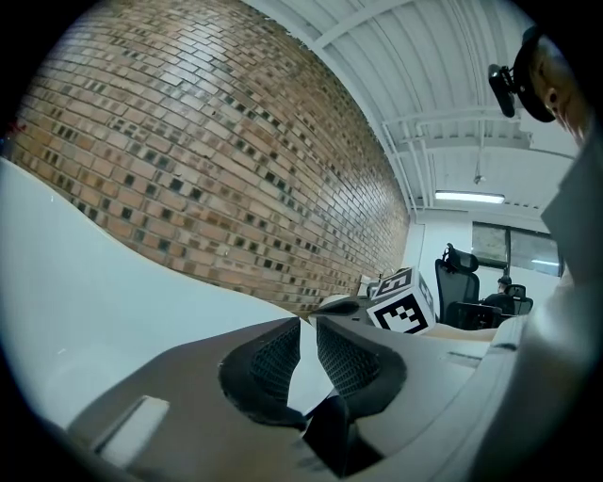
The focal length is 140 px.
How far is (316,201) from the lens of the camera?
90.0 centimetres

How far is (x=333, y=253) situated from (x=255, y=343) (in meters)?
1.046

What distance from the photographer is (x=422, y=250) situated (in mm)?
2460

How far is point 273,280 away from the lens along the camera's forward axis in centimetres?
77.4

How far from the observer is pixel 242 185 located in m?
0.598

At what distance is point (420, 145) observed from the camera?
1.370 meters

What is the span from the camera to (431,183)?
187.7cm

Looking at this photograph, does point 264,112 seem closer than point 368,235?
Yes

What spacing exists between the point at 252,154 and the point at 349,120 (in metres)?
1.041

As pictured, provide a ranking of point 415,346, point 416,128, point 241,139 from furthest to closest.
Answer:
point 416,128, point 241,139, point 415,346

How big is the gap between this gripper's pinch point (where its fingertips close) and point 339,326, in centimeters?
2.9

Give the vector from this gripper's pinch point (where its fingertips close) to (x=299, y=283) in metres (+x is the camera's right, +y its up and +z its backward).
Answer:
(-0.041, -0.221, -0.787)

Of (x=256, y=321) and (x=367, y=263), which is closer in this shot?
(x=256, y=321)

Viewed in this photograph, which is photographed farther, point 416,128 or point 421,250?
point 421,250

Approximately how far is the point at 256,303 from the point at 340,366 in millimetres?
649

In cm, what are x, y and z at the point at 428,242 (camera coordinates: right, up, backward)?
(259.5, -1.8, -243.4)

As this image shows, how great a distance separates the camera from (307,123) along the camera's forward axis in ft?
2.505

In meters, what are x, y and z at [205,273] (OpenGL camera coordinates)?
(-0.431, -0.141, -0.545)

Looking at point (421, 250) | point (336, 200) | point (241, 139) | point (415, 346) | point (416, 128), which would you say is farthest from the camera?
point (421, 250)

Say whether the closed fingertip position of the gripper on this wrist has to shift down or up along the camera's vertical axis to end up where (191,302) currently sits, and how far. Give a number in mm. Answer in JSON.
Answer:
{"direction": "down", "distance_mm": 194}

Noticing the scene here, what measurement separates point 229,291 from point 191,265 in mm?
197

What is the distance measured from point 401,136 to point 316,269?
2.153 meters

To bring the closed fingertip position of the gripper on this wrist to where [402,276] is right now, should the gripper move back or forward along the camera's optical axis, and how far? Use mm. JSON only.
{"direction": "forward", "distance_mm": 67}

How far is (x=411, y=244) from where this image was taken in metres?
2.657

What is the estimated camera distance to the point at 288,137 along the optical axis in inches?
27.63

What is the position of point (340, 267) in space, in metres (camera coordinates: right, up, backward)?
(0.306, -0.222, -1.169)

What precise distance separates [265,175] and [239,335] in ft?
2.361
